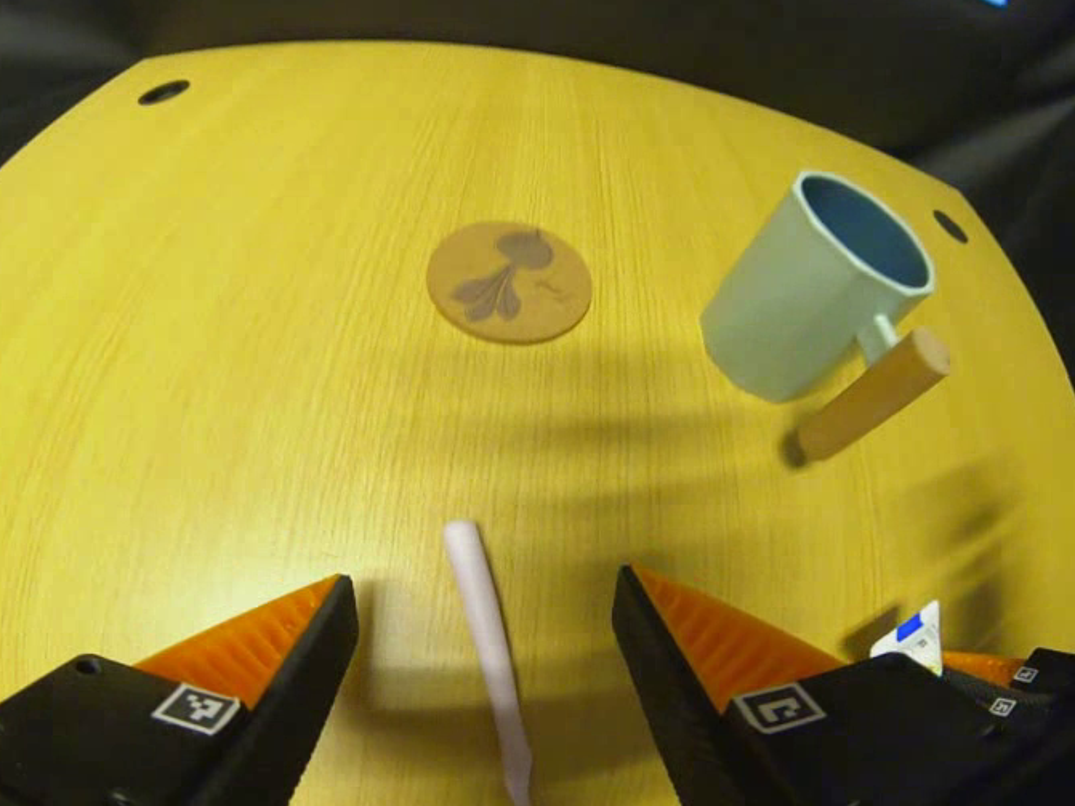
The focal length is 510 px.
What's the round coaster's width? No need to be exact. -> About 9 centimetres
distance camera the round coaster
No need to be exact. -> About 27 centimetres
